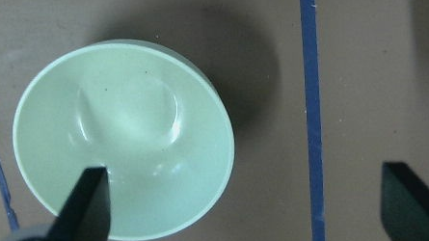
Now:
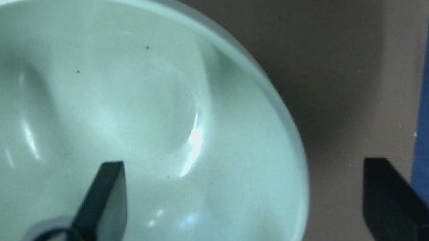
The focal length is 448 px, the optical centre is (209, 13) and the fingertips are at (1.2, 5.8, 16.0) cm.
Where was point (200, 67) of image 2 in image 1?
[176, 82]
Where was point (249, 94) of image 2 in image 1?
[203, 94]
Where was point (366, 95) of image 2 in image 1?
[275, 91]
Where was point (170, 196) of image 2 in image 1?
[164, 158]
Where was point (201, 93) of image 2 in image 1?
[179, 96]
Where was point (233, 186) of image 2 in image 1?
[199, 147]
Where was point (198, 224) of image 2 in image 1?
[180, 171]
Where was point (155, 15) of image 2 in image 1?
[150, 54]
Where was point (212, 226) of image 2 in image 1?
[188, 172]
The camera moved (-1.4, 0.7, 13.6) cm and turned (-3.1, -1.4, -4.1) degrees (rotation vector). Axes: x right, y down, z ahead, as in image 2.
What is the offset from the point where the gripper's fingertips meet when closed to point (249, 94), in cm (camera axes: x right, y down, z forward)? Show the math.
Match in image 1: (203, 94)
Lens distortion: small
Corrected for the turn = (203, 94) rotated by (3.1, 1.4, 4.1) degrees = (209, 69)
Shift in x = 209 - 249 = -40 px
Pixels from centre = 209 - 209 = 0 px
Depth = (focal length * move right - pixels from centre * move ahead) / shift = (448 * (-1.4) - 0 * 13.6) / (-40) = (-627.2 - 0) / (-40) = -627.2 / (-40) = 15.7 cm
Right of the camera = (x - centre x) * depth / focal length = (249 - 209) * 15.7 / 448 = 1.4 cm
Down from the camera = (y - centre y) * depth / focal length = (94 - 13) * 15.7 / 448 = 2.8 cm
Offset = (right, down, depth) - fingertips = (1.4, 2.8, 15.7) - (1.2, 5.8, 16.0) = (0.2, -3.0, -0.3) cm
Would closing now pinch that exact spot? no
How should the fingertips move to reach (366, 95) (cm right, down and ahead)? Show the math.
Match in image 1: (275, 91)
Lens distortion: small
Corrected for the turn = (275, 91) rotated by (3.1, 1.4, 4.1) degrees = (281, 71)
Shift in x = 281 - 366 = -85 px
Pixels from centre = 281 - 209 = 72 px
Depth = (focal length * move right - pixels from centre * move ahead) / shift = (448 * (-1.4) - 72 * 13.6) / (-85) = (-627.2 - 979.2) / (-85) = -1606.4 / (-85) = 18.9 cm
Right of the camera = (x - centre x) * depth / focal length = (366 - 209) * 18.9 / 448 = 6.6 cm
Down from the camera = (y - centre y) * depth / focal length = (95 - 13) * 18.9 / 448 = 3.5 cm
Offset = (right, down, depth) - fingertips = (6.6, 3.5, 18.9) - (1.2, 5.8, 16.0) = (5.4, -2.3, 2.9) cm
Would closing now pinch that exact spot? no
